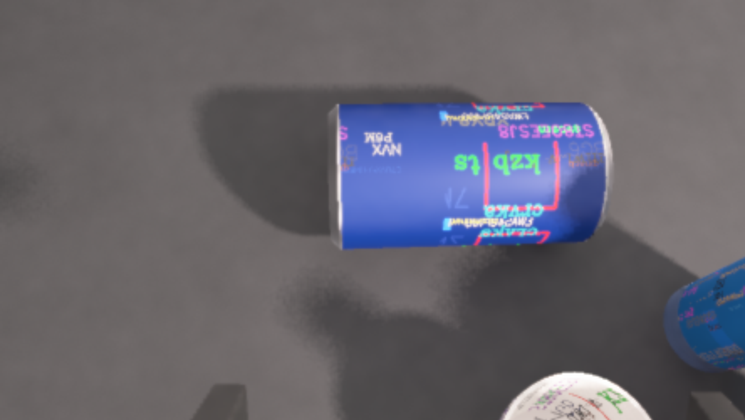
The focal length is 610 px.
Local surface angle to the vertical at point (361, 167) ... 73 deg
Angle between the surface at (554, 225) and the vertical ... 20 deg
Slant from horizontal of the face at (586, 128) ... 12 deg
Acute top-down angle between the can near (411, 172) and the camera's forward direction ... 83 deg
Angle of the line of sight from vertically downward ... 21 deg
